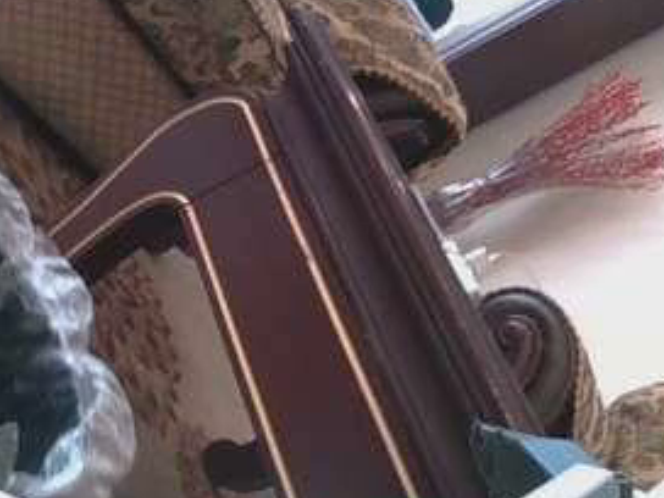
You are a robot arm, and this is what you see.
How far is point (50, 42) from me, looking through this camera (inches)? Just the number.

54.6

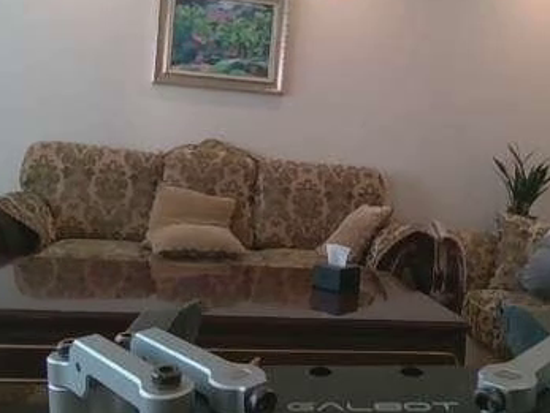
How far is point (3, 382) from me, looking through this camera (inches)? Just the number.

66.8

